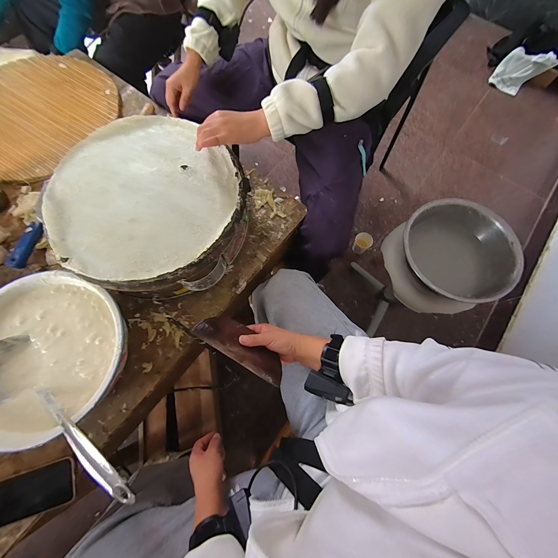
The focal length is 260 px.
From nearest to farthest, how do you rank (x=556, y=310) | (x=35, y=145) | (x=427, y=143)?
(x=35, y=145) → (x=556, y=310) → (x=427, y=143)

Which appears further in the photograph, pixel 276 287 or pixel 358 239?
pixel 358 239

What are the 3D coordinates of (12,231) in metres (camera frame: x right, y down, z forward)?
(-0.669, -0.120, 0.654)

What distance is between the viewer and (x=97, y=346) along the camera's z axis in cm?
48.5

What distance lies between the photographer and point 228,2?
23.15 inches

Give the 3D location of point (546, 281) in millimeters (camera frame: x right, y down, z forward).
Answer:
(960, 10, 933)

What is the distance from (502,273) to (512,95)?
1.609 meters

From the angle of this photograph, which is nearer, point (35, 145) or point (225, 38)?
point (225, 38)

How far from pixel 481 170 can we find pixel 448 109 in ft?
1.425

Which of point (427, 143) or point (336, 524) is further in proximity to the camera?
point (427, 143)

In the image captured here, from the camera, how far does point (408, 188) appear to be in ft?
4.251

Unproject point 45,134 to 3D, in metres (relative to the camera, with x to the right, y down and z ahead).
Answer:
(-0.646, -0.399, 0.721)

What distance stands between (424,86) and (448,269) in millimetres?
1391

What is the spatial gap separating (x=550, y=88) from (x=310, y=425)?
229.0 centimetres

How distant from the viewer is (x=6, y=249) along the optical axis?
2.017 ft

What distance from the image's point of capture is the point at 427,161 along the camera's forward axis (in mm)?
1390

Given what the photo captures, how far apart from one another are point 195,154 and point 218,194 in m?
0.110

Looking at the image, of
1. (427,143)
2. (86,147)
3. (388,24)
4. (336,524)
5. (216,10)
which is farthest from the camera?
(427,143)

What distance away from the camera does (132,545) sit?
38.6 centimetres

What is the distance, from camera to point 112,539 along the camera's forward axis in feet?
1.304

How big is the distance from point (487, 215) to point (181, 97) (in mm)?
791

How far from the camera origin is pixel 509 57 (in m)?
1.456

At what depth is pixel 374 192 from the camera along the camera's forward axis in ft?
4.161
